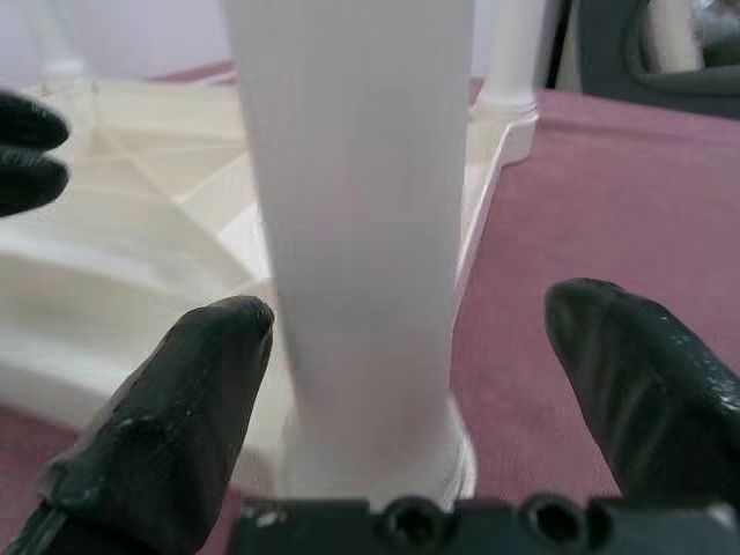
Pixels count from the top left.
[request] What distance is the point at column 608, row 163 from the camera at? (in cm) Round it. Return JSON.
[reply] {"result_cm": 38}
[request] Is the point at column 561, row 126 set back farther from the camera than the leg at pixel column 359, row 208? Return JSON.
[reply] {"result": true}
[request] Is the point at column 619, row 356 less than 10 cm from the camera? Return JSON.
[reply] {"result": true}
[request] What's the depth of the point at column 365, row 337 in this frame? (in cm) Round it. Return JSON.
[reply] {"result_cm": 9}
